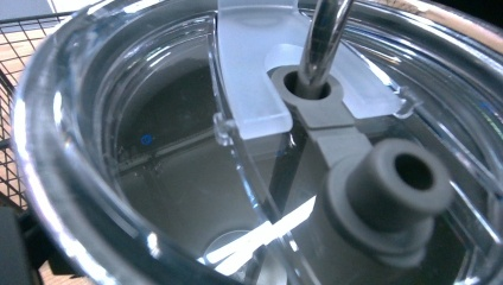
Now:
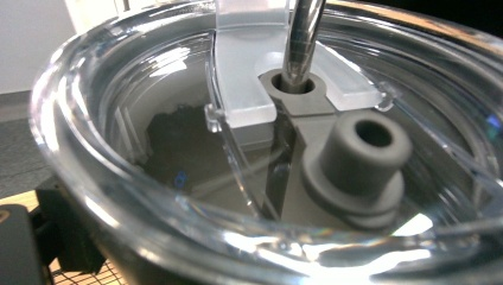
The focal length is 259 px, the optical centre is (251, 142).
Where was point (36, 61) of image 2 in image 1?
out of view
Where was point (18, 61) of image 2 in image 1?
out of view
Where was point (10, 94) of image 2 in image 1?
out of view
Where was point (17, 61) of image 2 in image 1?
out of view
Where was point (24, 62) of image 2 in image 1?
out of view
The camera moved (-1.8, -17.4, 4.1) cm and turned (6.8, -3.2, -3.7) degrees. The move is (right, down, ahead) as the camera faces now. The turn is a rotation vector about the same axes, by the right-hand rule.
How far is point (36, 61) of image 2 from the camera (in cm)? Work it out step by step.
Match in image 1: out of view, so can't triangulate
Estimated depth ≈ 130.9 cm
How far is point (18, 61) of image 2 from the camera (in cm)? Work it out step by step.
Match in image 1: out of view, so can't triangulate
Estimated depth ≈ 127.8 cm
